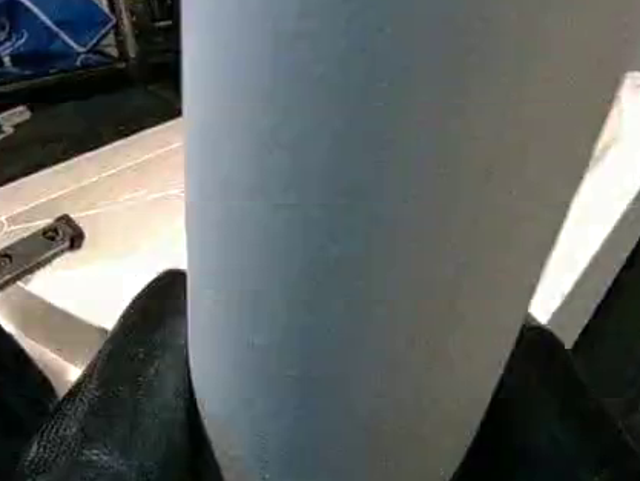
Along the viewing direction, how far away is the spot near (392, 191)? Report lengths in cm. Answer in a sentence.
By my estimate, the spot near (392, 191) is 5.1cm from the camera.
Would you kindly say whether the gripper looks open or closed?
Open, with its fingers apart
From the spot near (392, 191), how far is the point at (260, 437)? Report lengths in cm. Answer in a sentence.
The spot near (392, 191) and the point at (260, 437) sit about 3.0cm from each other.
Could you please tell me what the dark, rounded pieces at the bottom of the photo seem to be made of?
Black rubber or textured plastic
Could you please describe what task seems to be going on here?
The gripper seems to be picking up or holding a large, smooth, pale grey-blue object.
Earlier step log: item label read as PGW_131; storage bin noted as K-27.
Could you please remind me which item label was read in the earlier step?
PGW_131
